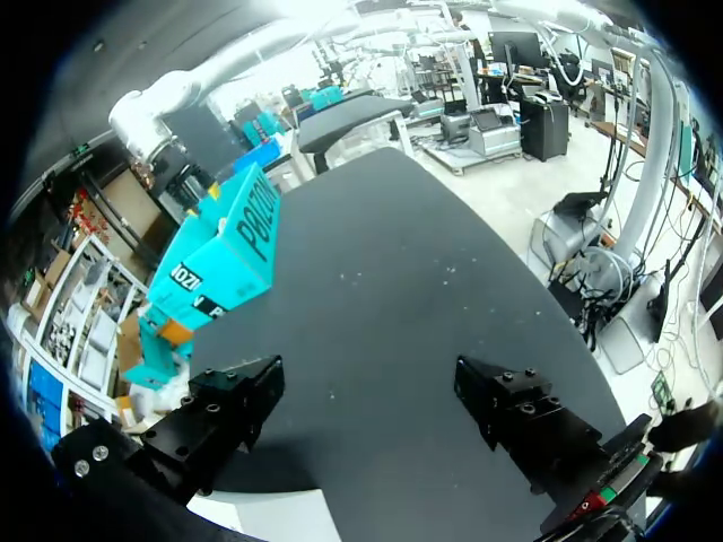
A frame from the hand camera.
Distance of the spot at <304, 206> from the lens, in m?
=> 0.615 m
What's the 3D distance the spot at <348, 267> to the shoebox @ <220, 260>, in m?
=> 0.233 m
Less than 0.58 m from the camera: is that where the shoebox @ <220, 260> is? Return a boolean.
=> true
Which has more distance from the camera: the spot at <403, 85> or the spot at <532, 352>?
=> the spot at <403, 85>
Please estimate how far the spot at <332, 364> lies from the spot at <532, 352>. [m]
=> 0.259 m
